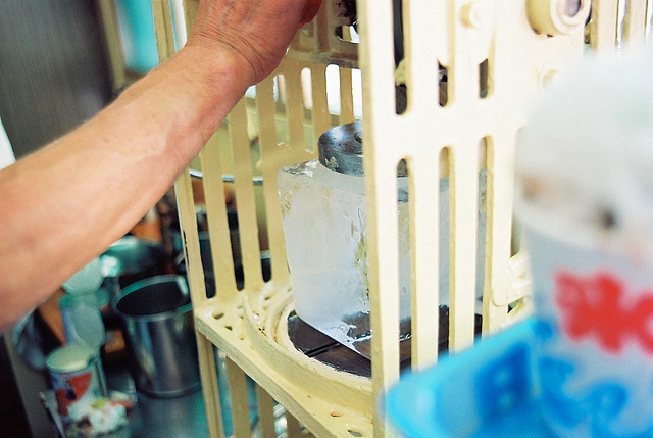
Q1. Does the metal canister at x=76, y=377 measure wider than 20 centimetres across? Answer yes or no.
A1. no

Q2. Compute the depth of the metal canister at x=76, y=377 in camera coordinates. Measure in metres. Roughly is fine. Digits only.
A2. 1.48

